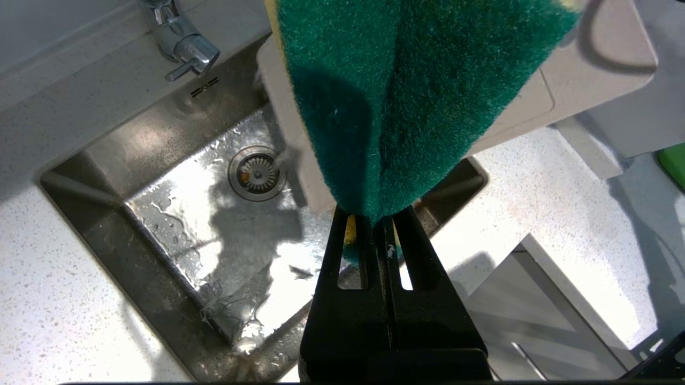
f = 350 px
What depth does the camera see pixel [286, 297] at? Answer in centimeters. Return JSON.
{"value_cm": 68}

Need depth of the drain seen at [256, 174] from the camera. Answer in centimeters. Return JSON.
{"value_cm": 73}

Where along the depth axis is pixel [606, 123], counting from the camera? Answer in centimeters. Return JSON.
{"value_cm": 54}

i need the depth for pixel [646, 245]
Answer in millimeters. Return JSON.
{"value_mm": 586}

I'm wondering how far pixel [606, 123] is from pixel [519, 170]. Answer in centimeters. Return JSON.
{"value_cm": 15}

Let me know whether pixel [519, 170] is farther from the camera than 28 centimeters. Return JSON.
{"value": true}

